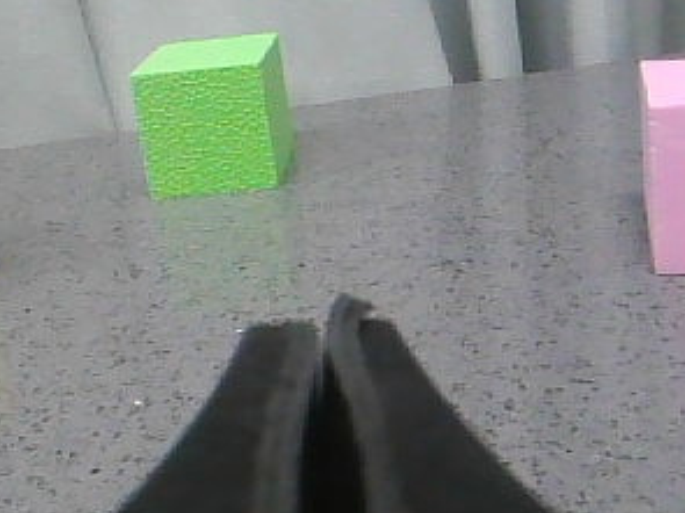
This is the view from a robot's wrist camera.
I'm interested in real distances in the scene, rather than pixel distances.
Measured point to point, the point at <186, 186> and the point at <384, 94> are 17.0 cm apart.
Relative to the camera, the point at <186, 186> sits at a depth of 51.9 cm.
From the lens, the point at <354, 179> is about 51.6 cm away.
From the lens, the point at <653, 309> is about 36.7 cm away.
Between the point at <363, 347> and the point at <354, 179>, the distance is 40.6 cm.
The point at <189, 117> sits 50.5 cm from the camera.
The photo places the point at <284, 140> at a depth of 53.9 cm.
